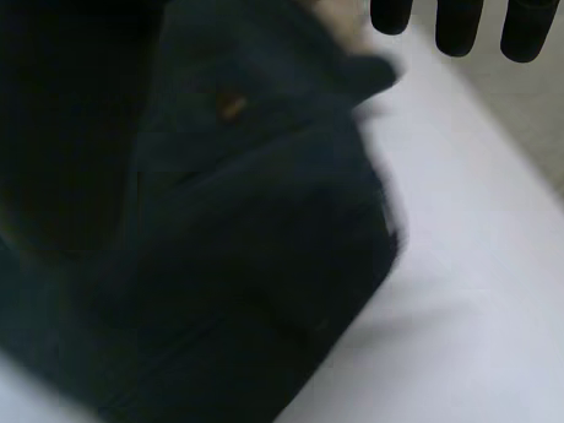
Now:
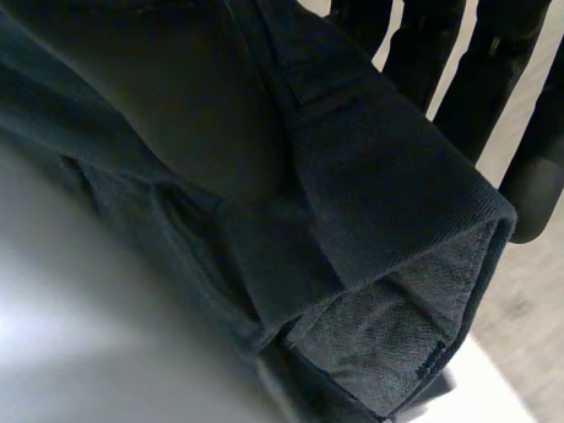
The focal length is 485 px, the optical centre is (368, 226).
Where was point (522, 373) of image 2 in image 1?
out of view
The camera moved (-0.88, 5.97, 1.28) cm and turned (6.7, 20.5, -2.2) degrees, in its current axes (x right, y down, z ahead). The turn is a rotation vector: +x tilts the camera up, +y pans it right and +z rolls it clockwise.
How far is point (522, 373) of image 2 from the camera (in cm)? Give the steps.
In image 1: out of view, so can't triangulate
Estimated depth ≈ 59.3 cm
